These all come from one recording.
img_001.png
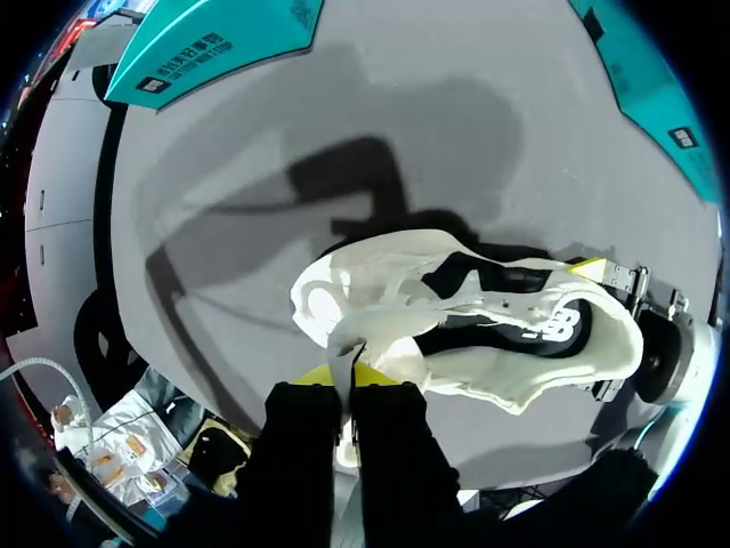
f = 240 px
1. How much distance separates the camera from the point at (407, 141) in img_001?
The depth is 193mm.
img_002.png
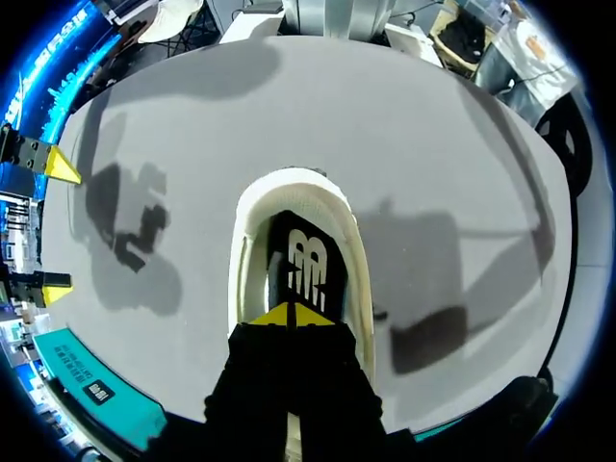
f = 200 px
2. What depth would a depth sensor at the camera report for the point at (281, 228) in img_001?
It's 244mm away.
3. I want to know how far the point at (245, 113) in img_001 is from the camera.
That's 227mm.
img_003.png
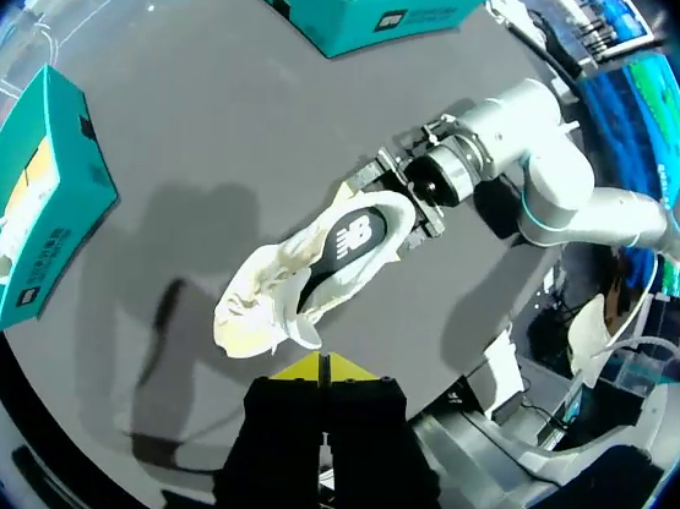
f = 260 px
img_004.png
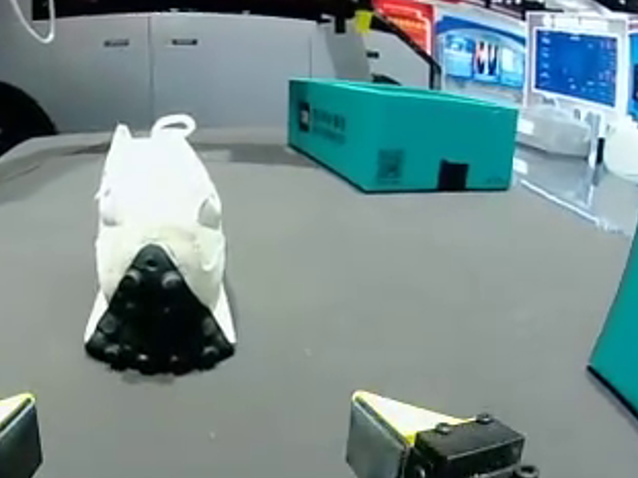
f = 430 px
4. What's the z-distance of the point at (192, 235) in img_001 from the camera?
Looks like 287mm.
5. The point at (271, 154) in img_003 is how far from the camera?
About 335mm.
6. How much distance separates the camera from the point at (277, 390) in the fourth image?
Maybe 231mm.
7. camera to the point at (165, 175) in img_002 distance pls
It's roughly 198mm from the lens.
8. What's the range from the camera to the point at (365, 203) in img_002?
187mm from the camera.
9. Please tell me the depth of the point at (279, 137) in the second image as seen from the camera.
The depth is 195mm.
